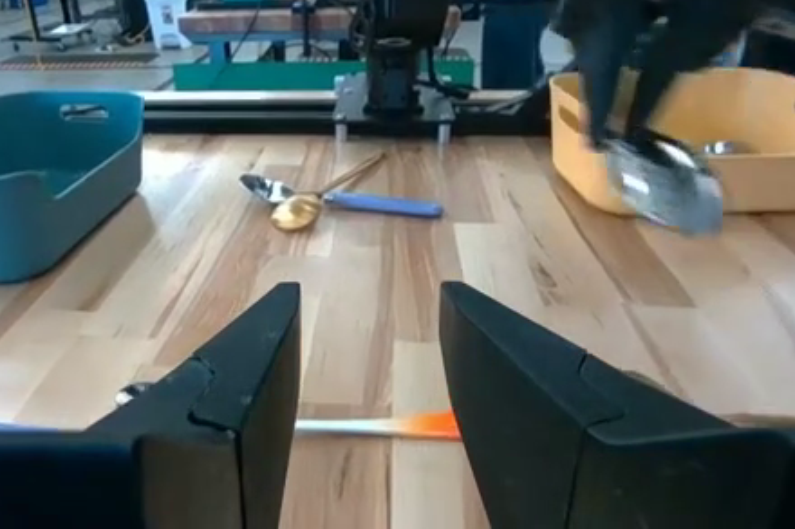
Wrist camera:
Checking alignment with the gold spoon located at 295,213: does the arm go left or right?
left
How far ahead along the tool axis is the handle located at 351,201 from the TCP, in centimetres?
34.9
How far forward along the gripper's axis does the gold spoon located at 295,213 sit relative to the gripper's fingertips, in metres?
0.330
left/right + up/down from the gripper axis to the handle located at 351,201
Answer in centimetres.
1.2 to the right; 10.0 down
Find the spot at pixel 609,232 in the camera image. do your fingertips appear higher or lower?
Lower.
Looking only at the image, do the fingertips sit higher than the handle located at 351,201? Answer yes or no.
No.
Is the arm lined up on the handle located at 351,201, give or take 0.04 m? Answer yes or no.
No.
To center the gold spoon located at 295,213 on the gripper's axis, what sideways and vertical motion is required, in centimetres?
3.2 to the left; 10.4 down
